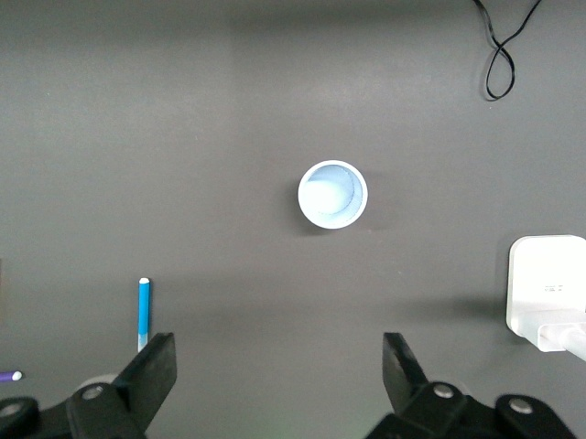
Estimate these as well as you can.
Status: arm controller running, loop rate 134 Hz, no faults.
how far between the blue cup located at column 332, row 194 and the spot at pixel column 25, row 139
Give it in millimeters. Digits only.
496

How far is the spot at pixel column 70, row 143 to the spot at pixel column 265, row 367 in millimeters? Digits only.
488

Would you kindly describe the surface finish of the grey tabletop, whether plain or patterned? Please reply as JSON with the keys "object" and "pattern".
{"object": "grey tabletop", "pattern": "plain"}

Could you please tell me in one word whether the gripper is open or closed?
Open

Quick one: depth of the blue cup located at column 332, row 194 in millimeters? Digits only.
553

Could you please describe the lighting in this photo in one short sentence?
The lighting is soft and uneven, with gentle shadows on the surface.

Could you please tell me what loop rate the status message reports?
134 Hz

